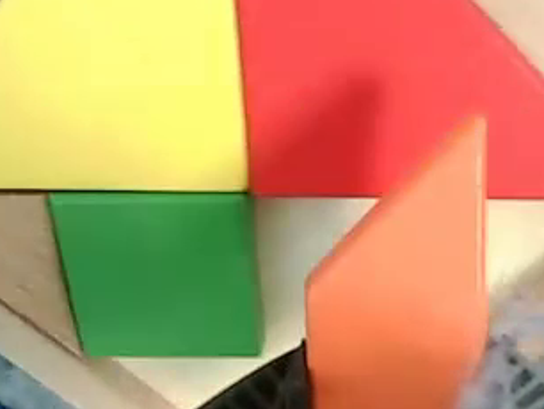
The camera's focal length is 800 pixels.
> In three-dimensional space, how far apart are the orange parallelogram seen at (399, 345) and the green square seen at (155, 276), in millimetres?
56mm
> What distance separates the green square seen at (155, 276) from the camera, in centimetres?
15.2cm
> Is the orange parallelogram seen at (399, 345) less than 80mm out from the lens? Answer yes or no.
No
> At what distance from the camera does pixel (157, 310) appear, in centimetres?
15.5cm
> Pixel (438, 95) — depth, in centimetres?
13.1cm
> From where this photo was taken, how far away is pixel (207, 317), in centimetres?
15.3cm
